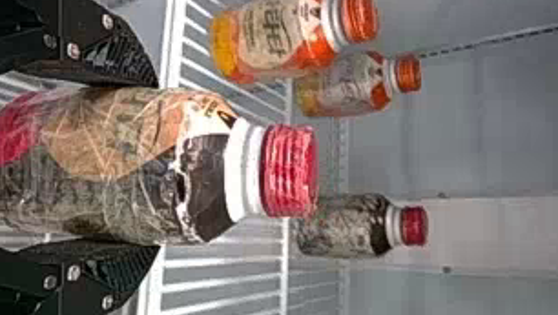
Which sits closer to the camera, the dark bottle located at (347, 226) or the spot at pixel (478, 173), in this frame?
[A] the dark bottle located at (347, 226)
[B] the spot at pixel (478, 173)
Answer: [A] the dark bottle located at (347, 226)
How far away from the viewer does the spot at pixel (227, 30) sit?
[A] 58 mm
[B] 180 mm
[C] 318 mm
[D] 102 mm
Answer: [C] 318 mm
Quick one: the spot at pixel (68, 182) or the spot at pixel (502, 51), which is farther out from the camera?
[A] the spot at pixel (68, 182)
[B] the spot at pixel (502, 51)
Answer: [B] the spot at pixel (502, 51)
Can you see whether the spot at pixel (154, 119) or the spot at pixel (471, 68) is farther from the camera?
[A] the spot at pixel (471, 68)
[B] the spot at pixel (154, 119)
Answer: [A] the spot at pixel (471, 68)
